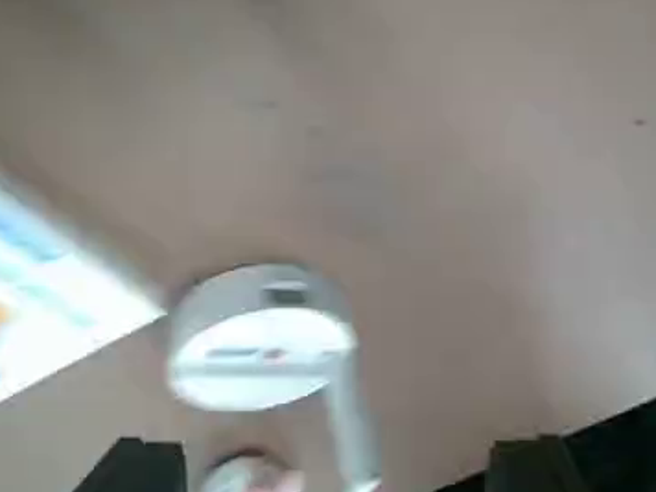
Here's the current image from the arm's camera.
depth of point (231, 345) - 45.5 centimetres
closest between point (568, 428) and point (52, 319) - Point (52, 319)
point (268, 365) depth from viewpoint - 48.0 centimetres
